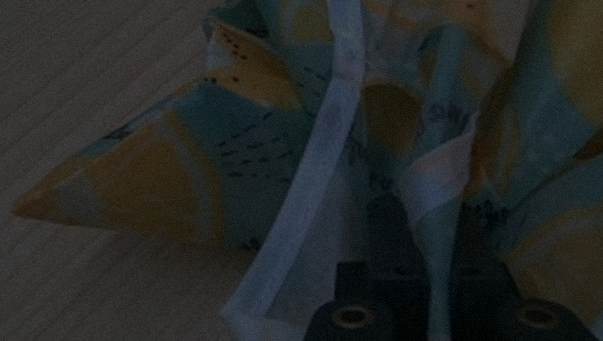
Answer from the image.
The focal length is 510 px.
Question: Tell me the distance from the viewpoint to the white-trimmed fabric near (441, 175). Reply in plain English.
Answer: The camera is 91 mm from the white-trimmed fabric near (441, 175).

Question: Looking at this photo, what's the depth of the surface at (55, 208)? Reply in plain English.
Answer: 102 mm from the camera.

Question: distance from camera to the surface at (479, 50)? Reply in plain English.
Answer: About 94 mm.

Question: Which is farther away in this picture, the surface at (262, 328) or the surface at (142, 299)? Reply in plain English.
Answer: That would be the surface at (142, 299).

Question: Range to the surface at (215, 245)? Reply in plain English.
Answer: 125 mm.

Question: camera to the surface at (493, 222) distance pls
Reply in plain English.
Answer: Depth: 99 mm.

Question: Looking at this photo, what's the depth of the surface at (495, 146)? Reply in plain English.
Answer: 98 mm.

